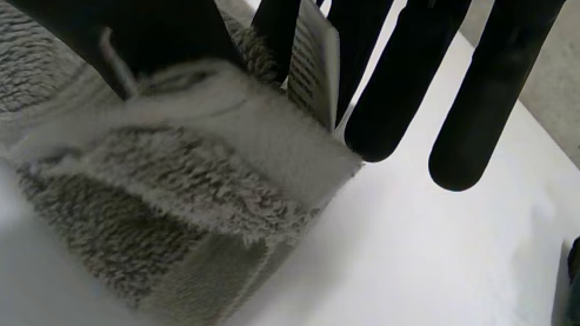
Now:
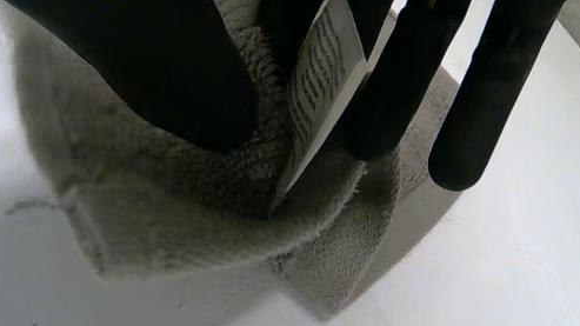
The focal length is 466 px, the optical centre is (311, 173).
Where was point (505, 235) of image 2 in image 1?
[370, 228]
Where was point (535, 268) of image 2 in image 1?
[403, 258]
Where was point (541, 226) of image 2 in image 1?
[412, 215]
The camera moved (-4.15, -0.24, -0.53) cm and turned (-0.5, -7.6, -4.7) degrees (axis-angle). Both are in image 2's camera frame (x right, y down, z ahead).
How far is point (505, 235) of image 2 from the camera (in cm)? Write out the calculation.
Match in image 1: (370, 228)
Lens distortion: small
Corrected for the turn = (370, 228) rotated by (0.5, 7.6, 4.7) degrees = (429, 233)
Shift in x = 429 - 505 = -76 px
Pixels from centre = 429 - 311 = 118 px
Depth = (focal length * move right - pixels from centre * move ahead) / shift = (466 * (-4.15) - 118 * (-0.53)) / (-76) = (-1933.9 - (-62.54)) / (-76) = -1871.36 / (-76) = 24.6 cm
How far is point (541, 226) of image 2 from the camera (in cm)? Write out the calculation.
Match in image 1: (412, 215)
Lens distortion: small
Corrected for the turn = (412, 215) rotated by (0.5, 7.6, 4.7) degrees = (475, 223)
Shift in x = 475 - 541 = -66 px
Pixels from centre = 475 - 311 = 164 px
Depth = (focal length * move right - pixels from centre * move ahead) / shift = (466 * (-4.15) - 164 * (-0.53)) / (-66) = (-1933.9 - (-86.92)) / (-66) = -1846.98 / (-66) = 28.0 cm
